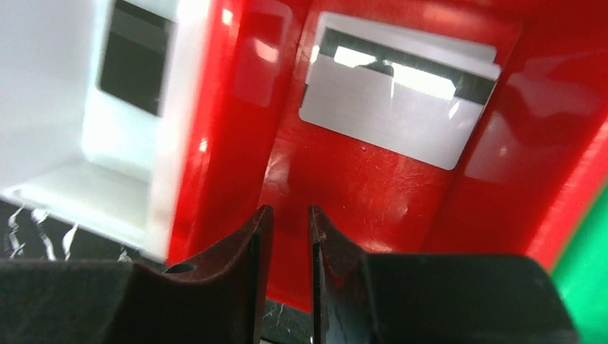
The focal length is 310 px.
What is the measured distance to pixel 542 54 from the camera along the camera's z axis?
12.0cm

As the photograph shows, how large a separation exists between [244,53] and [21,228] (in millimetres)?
248

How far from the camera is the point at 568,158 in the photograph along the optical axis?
0.093 metres

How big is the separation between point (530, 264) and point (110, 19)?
21.7 centimetres

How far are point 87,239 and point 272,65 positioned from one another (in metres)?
0.195

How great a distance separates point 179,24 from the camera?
0.093 meters

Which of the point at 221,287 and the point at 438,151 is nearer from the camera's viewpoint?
the point at 221,287

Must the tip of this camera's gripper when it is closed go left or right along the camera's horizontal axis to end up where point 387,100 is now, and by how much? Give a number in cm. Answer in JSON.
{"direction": "right", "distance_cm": 5.0}

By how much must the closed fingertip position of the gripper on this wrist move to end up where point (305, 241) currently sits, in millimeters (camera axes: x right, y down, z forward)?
(9, 22, 38)

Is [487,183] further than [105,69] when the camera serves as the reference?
No

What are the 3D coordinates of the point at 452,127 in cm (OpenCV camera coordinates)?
(7.4, -2.4, 15.5)

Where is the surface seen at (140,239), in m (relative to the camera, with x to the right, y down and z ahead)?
(-0.086, 0.034, 0.162)

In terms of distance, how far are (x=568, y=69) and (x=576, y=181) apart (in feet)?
0.138

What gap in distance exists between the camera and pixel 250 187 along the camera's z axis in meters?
0.161

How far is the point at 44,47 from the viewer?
155mm

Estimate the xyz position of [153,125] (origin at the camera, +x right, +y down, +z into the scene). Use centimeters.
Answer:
(-9.1, -3.0, 18.6)

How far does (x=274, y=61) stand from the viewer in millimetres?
130

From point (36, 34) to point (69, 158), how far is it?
7.2cm

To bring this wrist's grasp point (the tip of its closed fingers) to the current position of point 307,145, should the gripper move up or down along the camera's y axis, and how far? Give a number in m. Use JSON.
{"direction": "up", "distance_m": 0.034}

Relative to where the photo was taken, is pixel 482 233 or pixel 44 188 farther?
pixel 44 188

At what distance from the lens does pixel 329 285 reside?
65mm

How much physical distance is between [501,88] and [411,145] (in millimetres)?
47

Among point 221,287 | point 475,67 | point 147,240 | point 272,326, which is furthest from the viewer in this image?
point 272,326

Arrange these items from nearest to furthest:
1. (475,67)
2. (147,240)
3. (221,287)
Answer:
(221,287), (147,240), (475,67)

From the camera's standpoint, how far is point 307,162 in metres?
0.175

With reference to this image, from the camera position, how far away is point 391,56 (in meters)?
0.151

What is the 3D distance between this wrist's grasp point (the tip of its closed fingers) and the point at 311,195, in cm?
3.3
